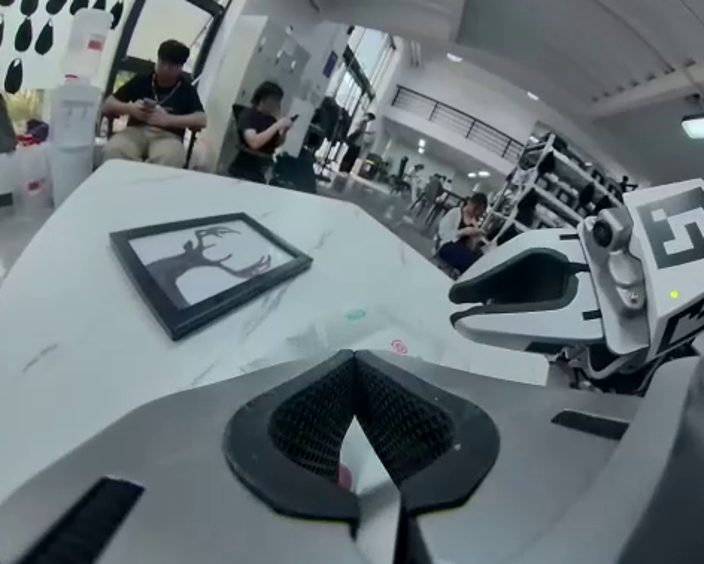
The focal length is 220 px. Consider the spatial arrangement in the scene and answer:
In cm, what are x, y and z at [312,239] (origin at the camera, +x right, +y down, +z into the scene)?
(-7.2, -7.6, 39.8)

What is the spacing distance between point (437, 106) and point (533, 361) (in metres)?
6.183

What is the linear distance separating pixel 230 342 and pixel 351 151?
16.054ft

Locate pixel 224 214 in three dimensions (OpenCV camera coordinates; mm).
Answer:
(-212, -107, 330)

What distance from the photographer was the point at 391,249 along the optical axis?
53.0cm

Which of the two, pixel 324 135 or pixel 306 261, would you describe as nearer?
pixel 306 261

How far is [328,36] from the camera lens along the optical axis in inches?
87.73

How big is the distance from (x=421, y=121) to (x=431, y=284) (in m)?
5.782

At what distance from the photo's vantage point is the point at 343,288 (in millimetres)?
316

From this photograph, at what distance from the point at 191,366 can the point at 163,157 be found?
4.744 ft

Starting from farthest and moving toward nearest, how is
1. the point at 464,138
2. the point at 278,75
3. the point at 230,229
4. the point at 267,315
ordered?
the point at 464,138
the point at 278,75
the point at 230,229
the point at 267,315

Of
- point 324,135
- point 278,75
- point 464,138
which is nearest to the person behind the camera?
point 278,75

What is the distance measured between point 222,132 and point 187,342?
7.786ft

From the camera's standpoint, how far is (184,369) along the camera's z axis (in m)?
0.139

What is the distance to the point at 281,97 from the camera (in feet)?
4.879

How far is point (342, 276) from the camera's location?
34.0 cm

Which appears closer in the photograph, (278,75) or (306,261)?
(306,261)

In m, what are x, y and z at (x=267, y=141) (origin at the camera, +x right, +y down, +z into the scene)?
(-0.689, -1.117, 1.516)

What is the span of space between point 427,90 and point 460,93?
84.1cm

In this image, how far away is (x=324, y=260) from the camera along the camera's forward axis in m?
0.356

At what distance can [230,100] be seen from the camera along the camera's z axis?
1.514 m

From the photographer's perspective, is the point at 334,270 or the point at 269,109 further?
the point at 269,109

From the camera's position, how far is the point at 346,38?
254.5 centimetres
